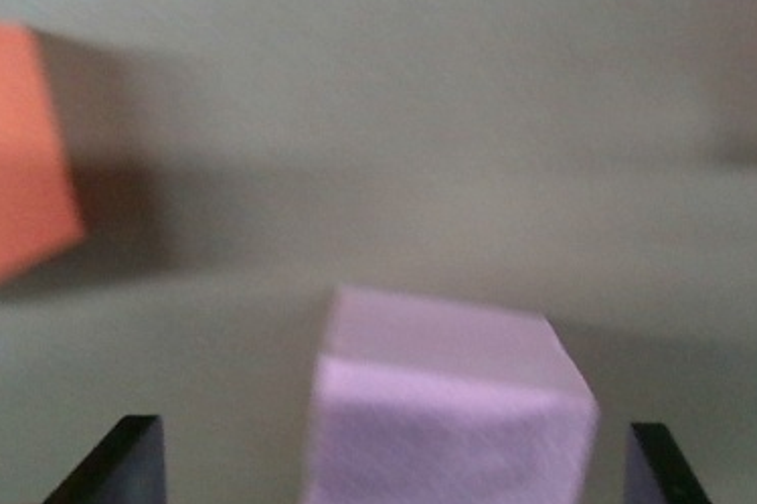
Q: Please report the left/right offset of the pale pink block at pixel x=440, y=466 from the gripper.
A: 0.9 centimetres to the right.
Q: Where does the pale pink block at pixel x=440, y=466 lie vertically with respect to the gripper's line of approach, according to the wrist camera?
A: 0.2 centimetres down.
